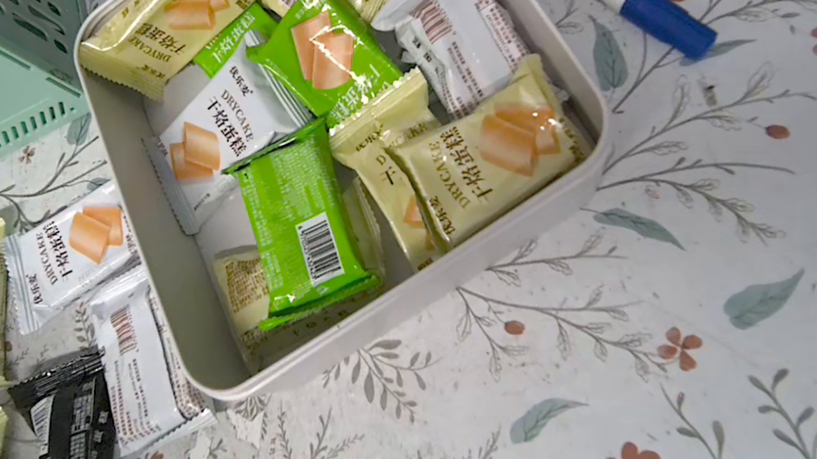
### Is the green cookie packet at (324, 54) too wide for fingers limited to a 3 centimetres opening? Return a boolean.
True

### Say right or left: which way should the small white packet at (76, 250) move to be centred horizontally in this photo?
Right

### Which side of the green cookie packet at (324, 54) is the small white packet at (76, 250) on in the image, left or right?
Left

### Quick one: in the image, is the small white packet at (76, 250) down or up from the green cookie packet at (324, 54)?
Down

